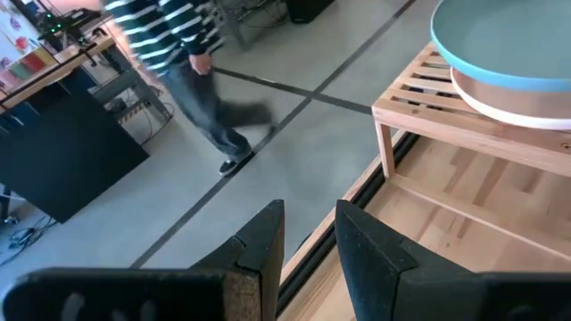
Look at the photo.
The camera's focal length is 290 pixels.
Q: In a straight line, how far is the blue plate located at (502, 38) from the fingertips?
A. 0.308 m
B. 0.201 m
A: A.
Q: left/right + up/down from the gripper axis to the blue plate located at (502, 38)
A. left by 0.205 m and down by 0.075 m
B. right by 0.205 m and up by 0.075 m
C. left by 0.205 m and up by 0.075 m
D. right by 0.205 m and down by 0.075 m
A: B.
